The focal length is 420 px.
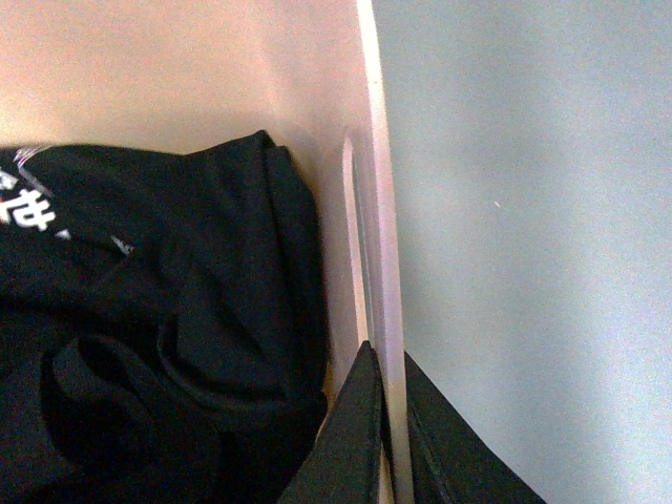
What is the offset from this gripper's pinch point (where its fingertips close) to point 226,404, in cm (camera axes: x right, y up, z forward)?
(-6.3, -5.2, 10.9)

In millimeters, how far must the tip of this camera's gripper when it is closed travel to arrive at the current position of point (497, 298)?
289

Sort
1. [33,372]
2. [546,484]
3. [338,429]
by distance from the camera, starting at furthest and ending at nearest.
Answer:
[546,484] → [33,372] → [338,429]

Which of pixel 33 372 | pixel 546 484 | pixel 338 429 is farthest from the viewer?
pixel 546 484

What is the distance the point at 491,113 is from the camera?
0.39 m

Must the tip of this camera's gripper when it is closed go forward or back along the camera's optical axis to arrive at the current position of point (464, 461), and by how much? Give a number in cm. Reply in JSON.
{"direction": "back", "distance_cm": 3.5}

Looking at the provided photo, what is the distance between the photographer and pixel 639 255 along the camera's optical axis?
369 millimetres

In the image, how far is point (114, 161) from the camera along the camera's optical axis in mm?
243

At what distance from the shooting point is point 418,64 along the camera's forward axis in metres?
0.40

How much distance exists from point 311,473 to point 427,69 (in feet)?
1.34

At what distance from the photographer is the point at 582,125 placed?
393 mm

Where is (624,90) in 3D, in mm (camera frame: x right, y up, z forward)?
(279, 161, 401)

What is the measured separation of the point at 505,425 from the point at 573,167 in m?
0.24

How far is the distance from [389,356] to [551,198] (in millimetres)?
359

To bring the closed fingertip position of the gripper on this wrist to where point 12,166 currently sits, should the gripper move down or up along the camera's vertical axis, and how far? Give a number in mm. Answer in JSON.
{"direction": "up", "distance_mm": 76}

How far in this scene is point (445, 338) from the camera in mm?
351

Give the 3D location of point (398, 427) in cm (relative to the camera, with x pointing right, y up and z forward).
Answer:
(1.2, -3.2, 7.8)

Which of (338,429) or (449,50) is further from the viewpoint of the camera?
(449,50)

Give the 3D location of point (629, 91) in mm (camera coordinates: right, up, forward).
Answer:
(284, 160, 401)

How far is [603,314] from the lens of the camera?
357 millimetres

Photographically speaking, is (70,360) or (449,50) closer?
(70,360)

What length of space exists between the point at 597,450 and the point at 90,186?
41.7 cm

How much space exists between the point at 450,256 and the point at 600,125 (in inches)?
7.78

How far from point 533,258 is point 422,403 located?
1.089 ft

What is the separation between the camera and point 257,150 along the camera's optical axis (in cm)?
21.9

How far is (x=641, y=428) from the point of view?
1.109 feet

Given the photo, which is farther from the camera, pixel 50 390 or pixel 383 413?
pixel 50 390
